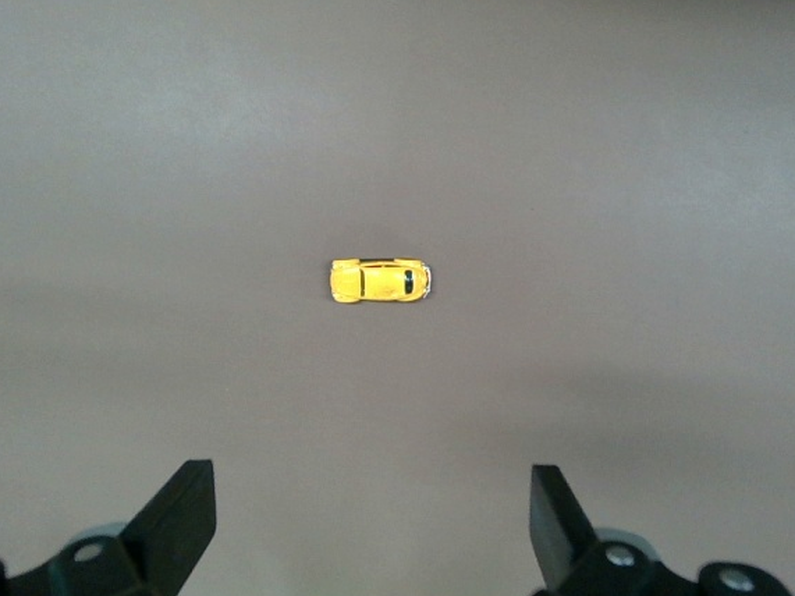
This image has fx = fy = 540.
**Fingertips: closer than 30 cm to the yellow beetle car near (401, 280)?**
No

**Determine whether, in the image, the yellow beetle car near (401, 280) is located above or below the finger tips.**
Above

